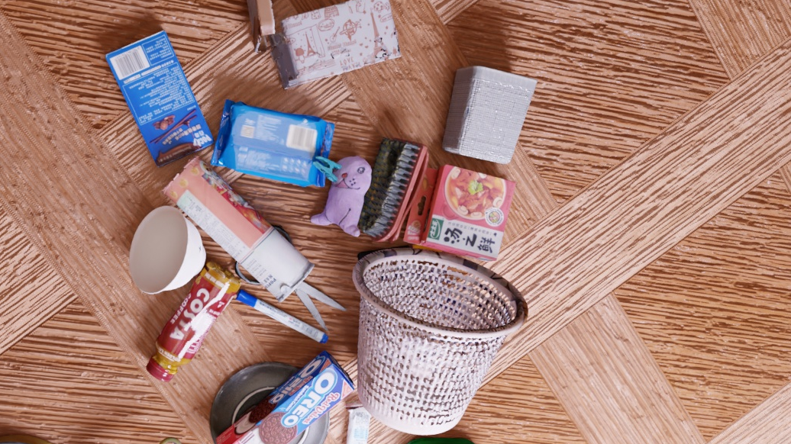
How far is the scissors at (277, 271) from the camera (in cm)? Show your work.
Opposite edges: (251, 252), (327, 330)
Physical size across the line of sight ≈ 15.6 cm
Size in the image = √((327 − 251)² + (330 − 252)²) = 109 px
Focal length ≈ 700 px
Distance from the camera = focal length × physical size / size in the image = 700 × 15.6 / 109 = 100.2 cm
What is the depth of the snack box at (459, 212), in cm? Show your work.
Opposite edges: (413, 200), (506, 222)
Physical size across the line of sight ≈ 13.3 cm
Size in the image = √((506 − 413)² + (222 − 200)²) = 96 px
Distance from the camera = focal length × physical size / size in the image = 700 × 13.3 / 96 = 97.0 cm
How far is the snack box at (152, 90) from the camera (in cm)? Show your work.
Opposite edges: (134, 42), (185, 155)
Physical size across the line of sight ≈ 16.4 cm
Size in the image = √((185 − 134)² + (155 − 42)²) = 124 px
Distance from the camera = focal length × physical size / size in the image = 700 × 16.4 / 124 = 92.6 cm
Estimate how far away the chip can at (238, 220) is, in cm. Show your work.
Opposite edges: (178, 174), (300, 286)
Physical size across the line of sight ≈ 22.1 cm
Size in the image = √((300 − 178)² + (286 − 174)²) = 166 px
Distance from the camera = focal length × physical size / size in the image = 700 × 22.1 / 166 = 93.2 cm
